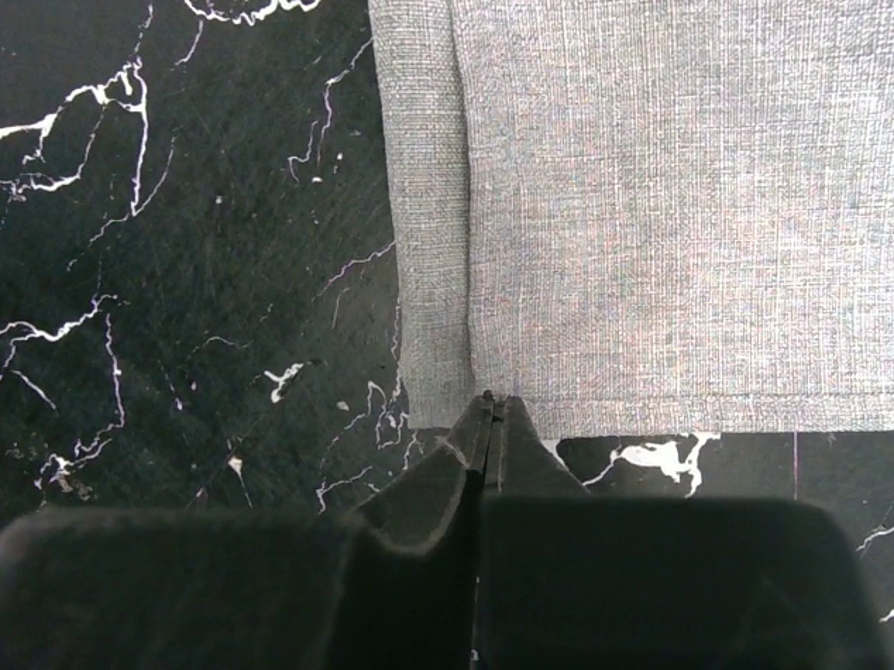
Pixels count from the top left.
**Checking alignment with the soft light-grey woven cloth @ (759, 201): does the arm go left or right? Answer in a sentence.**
To center on the soft light-grey woven cloth, the arm must translate right.

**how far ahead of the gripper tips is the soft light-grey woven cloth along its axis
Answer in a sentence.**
Depth-wise, along the approach, the soft light-grey woven cloth lies in front of the fingers by 0.042 meters.

